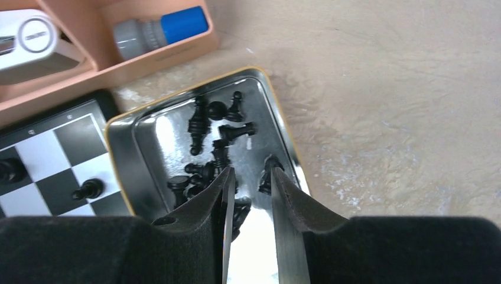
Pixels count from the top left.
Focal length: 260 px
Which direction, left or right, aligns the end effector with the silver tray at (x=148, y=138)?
left
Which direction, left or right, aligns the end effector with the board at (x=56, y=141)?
left
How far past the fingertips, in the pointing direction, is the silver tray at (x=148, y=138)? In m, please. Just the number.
0.057
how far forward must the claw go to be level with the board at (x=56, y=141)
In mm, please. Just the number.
44
